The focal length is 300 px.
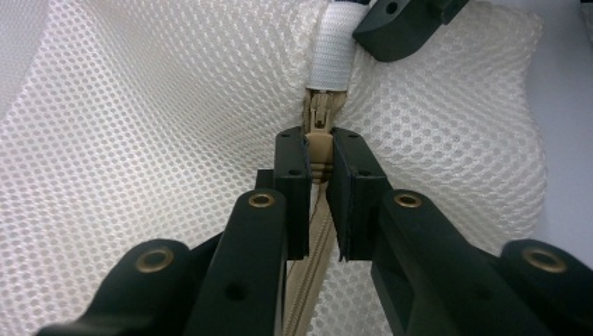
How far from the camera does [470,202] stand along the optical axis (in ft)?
0.401

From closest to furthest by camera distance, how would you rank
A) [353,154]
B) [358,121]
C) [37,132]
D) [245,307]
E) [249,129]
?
[245,307] < [353,154] < [358,121] < [249,129] < [37,132]

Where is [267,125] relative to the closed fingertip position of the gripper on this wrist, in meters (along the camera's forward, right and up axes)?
(0.020, -0.017, 0.013)

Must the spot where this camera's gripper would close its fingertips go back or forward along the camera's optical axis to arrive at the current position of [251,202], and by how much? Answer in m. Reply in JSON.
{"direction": "back", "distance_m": 0.035}

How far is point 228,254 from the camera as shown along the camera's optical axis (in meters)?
0.057

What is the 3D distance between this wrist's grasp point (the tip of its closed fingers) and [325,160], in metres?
0.009

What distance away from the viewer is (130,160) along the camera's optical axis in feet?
0.545

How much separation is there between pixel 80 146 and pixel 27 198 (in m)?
0.038

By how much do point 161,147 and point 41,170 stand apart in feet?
0.220

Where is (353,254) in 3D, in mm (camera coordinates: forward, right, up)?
(82, 15, -23)

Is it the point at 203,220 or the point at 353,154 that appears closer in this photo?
the point at 353,154

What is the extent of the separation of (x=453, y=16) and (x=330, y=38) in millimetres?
39

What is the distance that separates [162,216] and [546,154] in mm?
192

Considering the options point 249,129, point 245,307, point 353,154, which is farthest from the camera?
point 249,129

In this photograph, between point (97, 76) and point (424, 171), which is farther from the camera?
point (97, 76)

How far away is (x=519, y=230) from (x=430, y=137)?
54mm

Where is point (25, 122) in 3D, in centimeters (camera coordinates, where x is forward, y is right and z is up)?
(16.5, -14.9, 2.5)

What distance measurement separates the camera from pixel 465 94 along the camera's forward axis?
0.403ft

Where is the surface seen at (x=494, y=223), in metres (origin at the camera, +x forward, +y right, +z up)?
(0.123, 0.081, -0.022)

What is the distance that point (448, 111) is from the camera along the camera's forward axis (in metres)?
0.121

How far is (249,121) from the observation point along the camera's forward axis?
13.1cm

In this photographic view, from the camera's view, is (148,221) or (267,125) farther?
(148,221)

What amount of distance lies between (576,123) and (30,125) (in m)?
0.286

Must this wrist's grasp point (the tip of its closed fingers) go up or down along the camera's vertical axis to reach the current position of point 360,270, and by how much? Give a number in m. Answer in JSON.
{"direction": "down", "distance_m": 0.048}

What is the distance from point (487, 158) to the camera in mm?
119

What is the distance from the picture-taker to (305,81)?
0.107 meters

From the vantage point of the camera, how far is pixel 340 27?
0.344 feet
